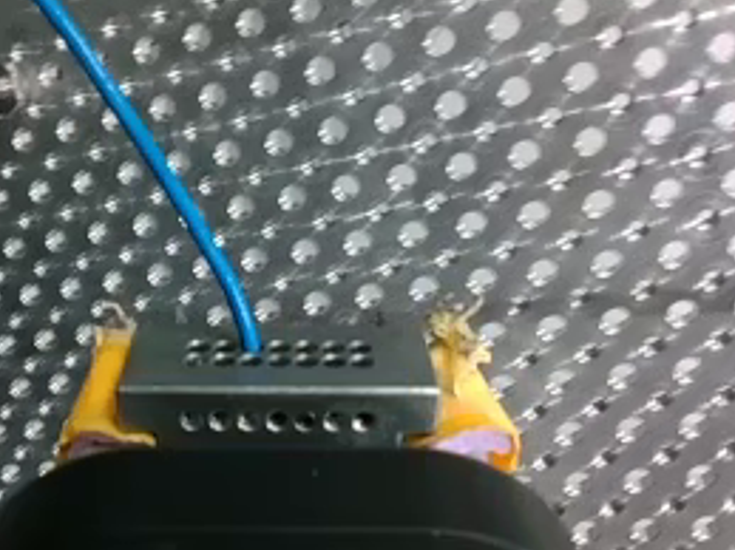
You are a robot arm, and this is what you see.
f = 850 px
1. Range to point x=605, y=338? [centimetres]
Approx. 30.0 centimetres.
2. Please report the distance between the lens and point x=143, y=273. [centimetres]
Approx. 32.6 centimetres.
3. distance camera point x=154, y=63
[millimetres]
Approx. 301 millimetres.
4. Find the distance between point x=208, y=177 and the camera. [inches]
Approx. 12.2 inches.
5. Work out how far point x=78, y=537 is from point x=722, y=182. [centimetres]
Approx. 25.0 centimetres.
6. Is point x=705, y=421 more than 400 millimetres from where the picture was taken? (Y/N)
N.
